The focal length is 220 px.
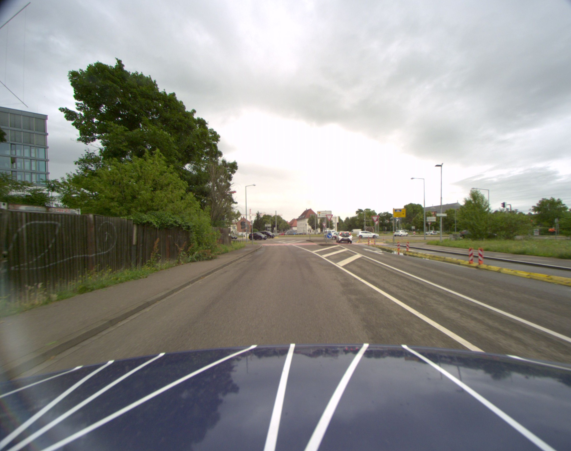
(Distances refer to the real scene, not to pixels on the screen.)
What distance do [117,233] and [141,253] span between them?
4.63ft

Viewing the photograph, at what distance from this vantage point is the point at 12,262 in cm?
456

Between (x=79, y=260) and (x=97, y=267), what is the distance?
0.64m

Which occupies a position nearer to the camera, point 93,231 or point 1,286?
point 1,286

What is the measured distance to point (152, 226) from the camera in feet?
27.8

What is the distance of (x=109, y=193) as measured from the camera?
12087mm

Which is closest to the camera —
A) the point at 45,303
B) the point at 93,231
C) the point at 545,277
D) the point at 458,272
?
the point at 45,303

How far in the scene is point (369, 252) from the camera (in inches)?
627

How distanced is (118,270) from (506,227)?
1351 inches

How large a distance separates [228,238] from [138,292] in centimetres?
1441

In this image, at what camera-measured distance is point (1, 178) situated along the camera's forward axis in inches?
783

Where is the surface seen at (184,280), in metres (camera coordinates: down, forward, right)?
(1.91, 7.52, -3.45)

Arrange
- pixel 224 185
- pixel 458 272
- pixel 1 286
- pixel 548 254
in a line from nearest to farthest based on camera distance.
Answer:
1. pixel 1 286
2. pixel 458 272
3. pixel 548 254
4. pixel 224 185

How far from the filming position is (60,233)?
5524mm

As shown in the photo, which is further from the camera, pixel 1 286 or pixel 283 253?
pixel 283 253

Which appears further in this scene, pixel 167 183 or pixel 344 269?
pixel 167 183

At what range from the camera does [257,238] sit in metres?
47.2

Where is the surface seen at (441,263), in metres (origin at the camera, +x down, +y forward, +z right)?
(1.93, 10.56, 7.84)

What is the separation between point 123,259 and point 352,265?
350 inches

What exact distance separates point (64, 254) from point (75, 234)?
59cm

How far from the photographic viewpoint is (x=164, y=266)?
992 centimetres

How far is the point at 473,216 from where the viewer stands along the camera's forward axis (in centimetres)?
2463

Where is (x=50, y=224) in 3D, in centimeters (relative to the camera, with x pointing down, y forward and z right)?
(0, 532, -553)
